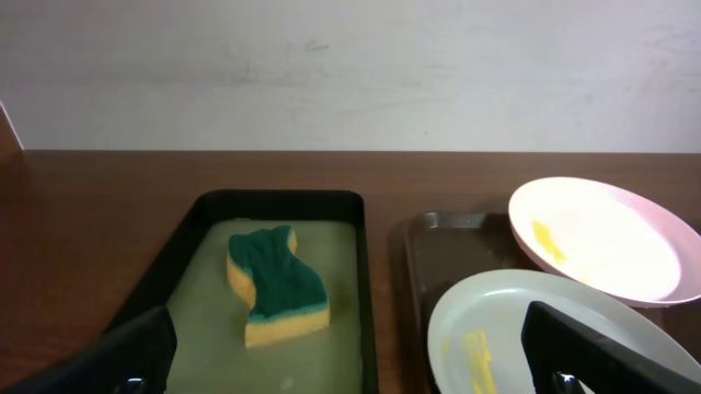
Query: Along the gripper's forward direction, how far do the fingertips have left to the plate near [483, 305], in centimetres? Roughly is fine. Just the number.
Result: 17
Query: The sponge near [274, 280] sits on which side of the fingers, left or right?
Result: left
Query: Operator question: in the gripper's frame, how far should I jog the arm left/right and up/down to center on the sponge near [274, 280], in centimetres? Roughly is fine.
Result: left 6, down 12
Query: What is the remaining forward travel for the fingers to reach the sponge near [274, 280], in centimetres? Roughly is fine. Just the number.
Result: 17
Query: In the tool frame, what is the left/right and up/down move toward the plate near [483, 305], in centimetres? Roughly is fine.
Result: right 12, down 16
